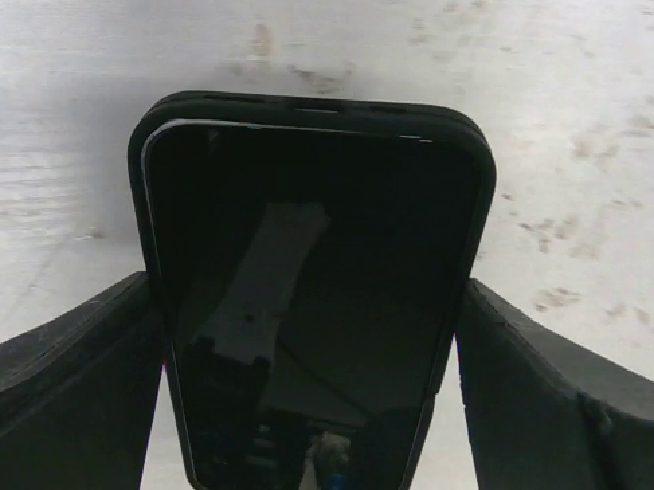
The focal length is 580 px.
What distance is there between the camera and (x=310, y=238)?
127mm

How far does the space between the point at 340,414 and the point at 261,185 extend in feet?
0.24

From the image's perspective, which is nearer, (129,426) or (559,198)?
(129,426)

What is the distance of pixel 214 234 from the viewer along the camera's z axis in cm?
12.6

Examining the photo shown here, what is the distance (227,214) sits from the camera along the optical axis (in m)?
0.12

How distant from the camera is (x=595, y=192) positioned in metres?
0.22

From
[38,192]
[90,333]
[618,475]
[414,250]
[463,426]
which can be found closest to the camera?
[618,475]

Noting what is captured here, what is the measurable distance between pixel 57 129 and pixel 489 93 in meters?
0.13

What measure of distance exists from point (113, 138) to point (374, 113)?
89mm

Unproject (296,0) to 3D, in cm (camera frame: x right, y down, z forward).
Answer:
(-0.9, -7.0, 16.3)

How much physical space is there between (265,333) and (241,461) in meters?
0.05

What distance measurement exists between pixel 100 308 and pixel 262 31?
0.301ft

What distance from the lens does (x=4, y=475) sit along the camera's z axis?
76 mm

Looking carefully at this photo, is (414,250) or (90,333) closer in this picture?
(90,333)

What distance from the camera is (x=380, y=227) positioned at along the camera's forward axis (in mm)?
125

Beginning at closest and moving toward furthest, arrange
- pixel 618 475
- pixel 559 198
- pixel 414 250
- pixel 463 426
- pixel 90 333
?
1. pixel 618 475
2. pixel 90 333
3. pixel 414 250
4. pixel 559 198
5. pixel 463 426

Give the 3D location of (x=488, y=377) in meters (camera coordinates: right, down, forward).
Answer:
(0.031, 0.026, 0.114)

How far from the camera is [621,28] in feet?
0.63

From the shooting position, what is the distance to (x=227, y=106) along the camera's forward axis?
11.2cm

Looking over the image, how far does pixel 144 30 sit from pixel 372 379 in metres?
0.11

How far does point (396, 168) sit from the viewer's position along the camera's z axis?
117 millimetres

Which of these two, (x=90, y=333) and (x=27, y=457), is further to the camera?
(x=90, y=333)

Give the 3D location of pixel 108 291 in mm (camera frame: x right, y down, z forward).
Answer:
(-47, 10, 126)
